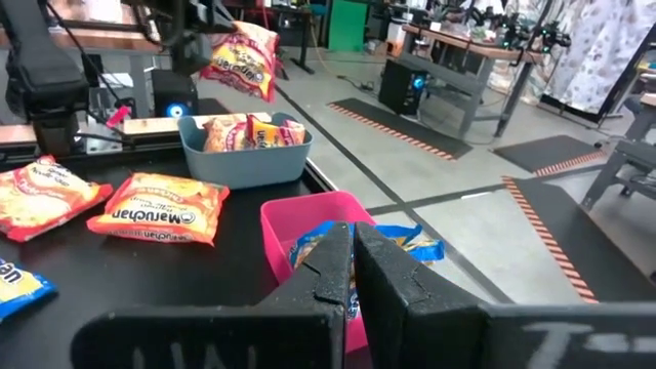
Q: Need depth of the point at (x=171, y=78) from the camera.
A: 1.97 m.
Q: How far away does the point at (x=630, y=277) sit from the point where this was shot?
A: 1.85 m.
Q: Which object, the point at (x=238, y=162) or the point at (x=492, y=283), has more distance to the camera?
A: The point at (x=492, y=283).
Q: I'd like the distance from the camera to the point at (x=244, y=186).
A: 0.53 m.
